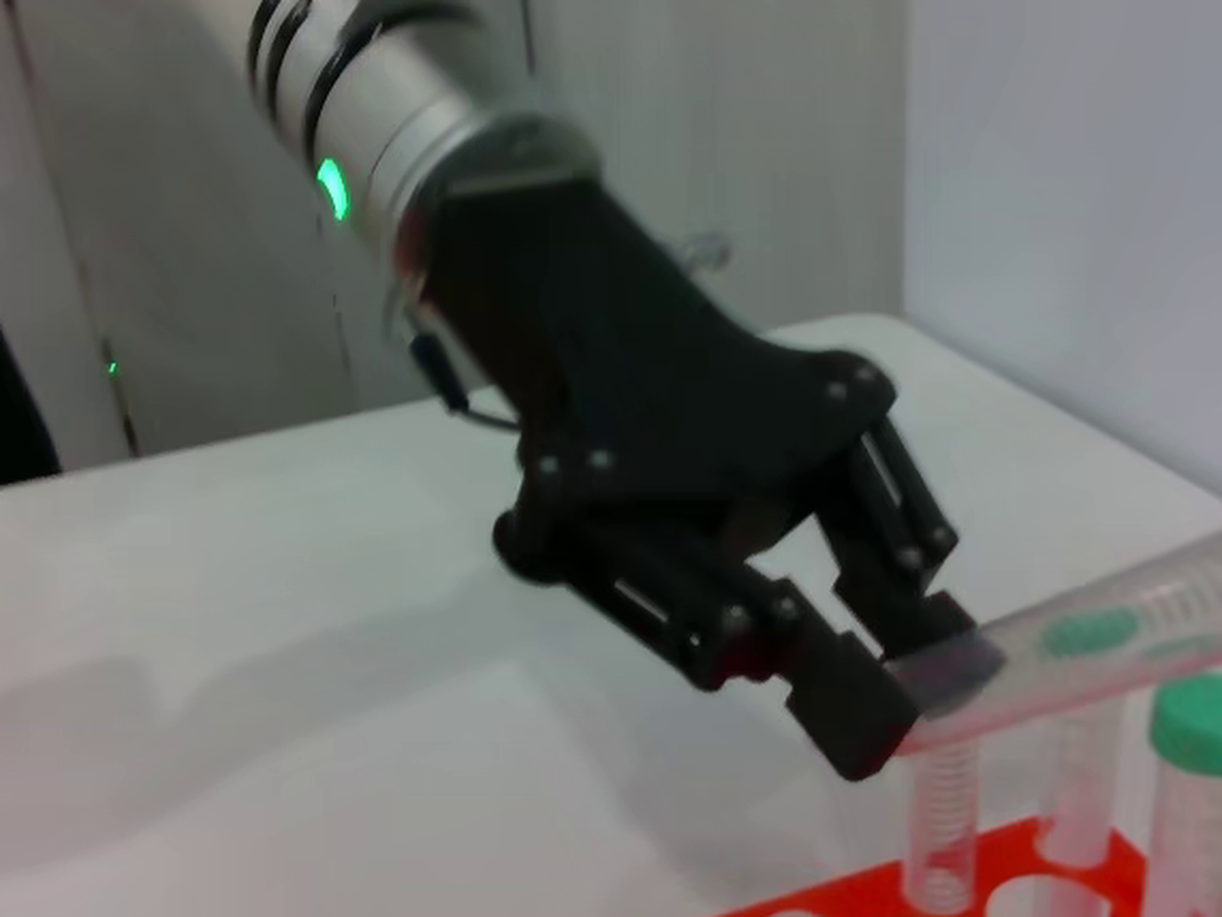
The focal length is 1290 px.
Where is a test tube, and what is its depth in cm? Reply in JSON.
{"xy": [945, 804], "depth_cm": 27.9}
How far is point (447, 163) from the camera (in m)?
0.287
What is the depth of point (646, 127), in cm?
118.4
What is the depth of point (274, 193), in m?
1.449
